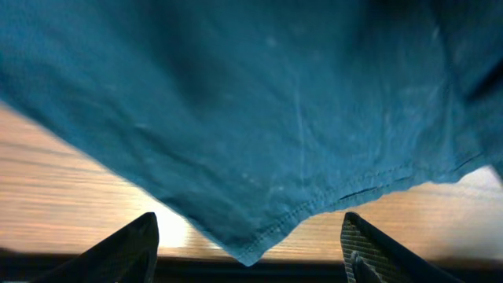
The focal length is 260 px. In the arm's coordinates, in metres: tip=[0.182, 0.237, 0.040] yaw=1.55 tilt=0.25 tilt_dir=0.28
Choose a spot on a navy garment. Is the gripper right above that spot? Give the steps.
Navy garment: pixel (275, 110)
Spot straight below the gripper: (241, 141)
Offset right in the picture ≈ 0.017 m
Offset up in the picture ≈ 0.019 m
Picture right, in the arm's axes = (cos(yaw), sin(yaw)) = (cos(1.55), sin(1.55)) = (0.021, 1.000)
Picture up, in the arm's axes = (-sin(yaw), cos(yaw)) = (-1.000, 0.021)
Move = offset right · picture right + offset up · picture up = 0.017 · (0.021, 1.000) + 0.019 · (-1.000, 0.021) = (-0.019, 0.017) m
Target = tip + move = (0.182, 0.237) + (-0.019, 0.017) = (0.163, 0.254) m
Length of the move = √((-0.019)² + 0.017²) = 0.025 m
Lined up (within 0.02 m)? 0.025 ≥ 0.02, so no
